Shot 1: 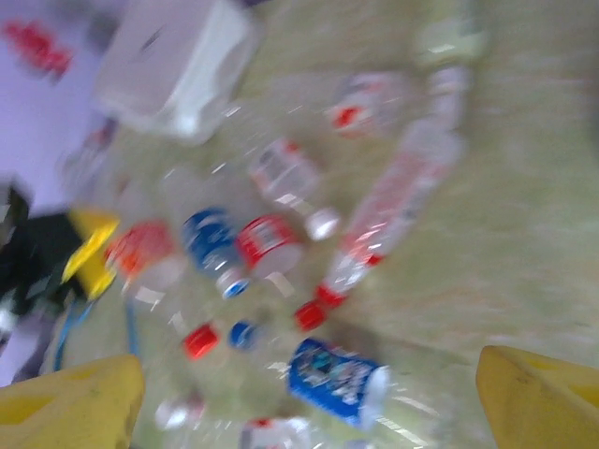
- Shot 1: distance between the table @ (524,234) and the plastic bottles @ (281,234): 234 millimeters
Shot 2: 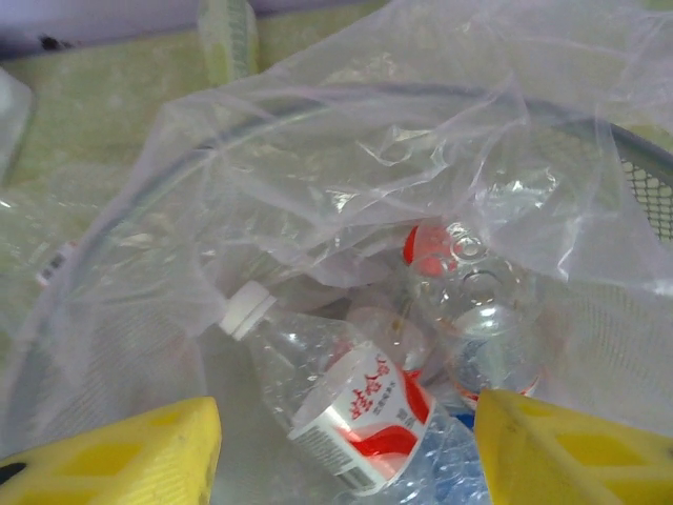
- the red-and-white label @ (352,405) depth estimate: 199 millimeters
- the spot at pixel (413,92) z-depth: 130 millimeters
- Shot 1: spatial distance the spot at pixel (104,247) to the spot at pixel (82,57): 618 millimeters
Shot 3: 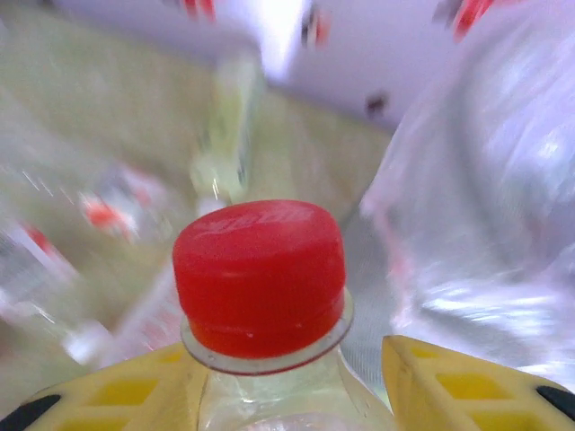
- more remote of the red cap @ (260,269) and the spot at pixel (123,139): the spot at pixel (123,139)
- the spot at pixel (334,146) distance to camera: 501 millimeters
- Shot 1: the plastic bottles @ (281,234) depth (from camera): 399 millimeters
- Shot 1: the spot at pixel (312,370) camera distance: 328 millimeters
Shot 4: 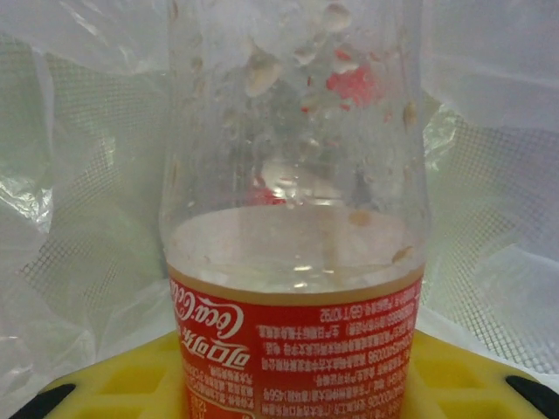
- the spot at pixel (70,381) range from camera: 65 millimeters
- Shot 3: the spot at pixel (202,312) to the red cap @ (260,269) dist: 15 millimeters
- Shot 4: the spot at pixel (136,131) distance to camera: 312 millimeters
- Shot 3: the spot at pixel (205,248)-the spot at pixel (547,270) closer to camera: the spot at pixel (205,248)
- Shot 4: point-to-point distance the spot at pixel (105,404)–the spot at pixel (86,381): 10 millimeters
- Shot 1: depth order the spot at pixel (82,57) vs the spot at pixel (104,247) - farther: the spot at pixel (82,57)
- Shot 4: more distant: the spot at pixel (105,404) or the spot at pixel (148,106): the spot at pixel (148,106)
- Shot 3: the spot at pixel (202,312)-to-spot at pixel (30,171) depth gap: 301 millimeters
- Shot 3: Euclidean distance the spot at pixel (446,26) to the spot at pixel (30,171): 496 millimeters
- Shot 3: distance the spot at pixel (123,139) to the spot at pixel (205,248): 401 millimeters
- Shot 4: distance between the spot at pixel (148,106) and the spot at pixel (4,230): 160 millimeters
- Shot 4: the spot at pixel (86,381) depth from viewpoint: 65 millimeters
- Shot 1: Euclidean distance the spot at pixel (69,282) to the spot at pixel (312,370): 246 millimeters
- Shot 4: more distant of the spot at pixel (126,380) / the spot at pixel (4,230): the spot at pixel (4,230)
